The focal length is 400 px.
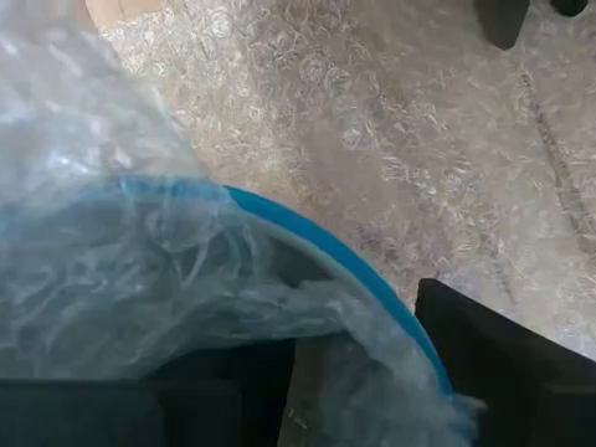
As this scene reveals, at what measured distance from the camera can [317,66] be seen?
164 millimetres

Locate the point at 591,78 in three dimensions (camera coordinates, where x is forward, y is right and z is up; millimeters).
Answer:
(165, 126, 62)

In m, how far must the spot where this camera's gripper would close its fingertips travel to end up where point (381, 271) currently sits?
0.063

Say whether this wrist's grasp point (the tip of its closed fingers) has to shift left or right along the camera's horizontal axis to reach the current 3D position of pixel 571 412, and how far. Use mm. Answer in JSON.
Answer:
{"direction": "right", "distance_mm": 20}

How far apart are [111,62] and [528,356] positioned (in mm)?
171

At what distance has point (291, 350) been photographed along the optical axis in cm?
9.3

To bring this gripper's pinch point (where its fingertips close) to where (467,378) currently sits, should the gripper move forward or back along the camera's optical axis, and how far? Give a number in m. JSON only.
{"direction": "back", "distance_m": 0.031}

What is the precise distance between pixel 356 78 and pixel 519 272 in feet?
0.353

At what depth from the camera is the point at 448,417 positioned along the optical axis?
83mm

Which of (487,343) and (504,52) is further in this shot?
(504,52)

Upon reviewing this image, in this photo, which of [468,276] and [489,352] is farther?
[468,276]

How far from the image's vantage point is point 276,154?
16.5 cm

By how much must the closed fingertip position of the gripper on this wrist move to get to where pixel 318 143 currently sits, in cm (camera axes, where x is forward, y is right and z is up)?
(5.7, -0.7, 5.2)

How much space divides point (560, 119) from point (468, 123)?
0.133 feet

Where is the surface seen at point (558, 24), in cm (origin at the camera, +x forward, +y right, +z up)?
(16.4, 11.0, 8.4)

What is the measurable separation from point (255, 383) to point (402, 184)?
0.401 ft

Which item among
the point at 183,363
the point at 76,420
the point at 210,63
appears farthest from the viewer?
the point at 210,63

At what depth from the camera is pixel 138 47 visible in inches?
6.39

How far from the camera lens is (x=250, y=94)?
164 mm

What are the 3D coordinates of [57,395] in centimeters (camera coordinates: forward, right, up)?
(3.5, -2.0, -1.5)

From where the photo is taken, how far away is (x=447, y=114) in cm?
16.5

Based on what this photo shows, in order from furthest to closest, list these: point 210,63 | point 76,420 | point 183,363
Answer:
point 210,63 > point 183,363 > point 76,420

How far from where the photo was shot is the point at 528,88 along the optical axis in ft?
0.541

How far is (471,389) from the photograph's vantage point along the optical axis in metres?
0.076

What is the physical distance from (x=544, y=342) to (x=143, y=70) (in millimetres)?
163

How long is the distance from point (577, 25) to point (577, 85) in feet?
0.082

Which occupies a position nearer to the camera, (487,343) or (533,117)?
(487,343)
